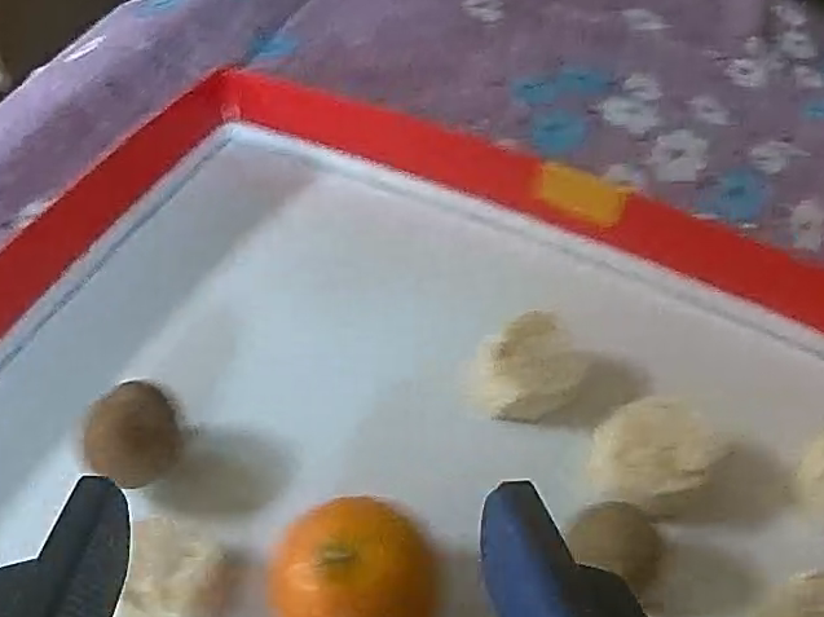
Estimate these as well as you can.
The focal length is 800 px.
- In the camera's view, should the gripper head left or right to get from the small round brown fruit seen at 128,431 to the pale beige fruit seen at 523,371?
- right
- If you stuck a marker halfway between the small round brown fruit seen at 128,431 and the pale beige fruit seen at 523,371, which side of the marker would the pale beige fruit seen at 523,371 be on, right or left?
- right
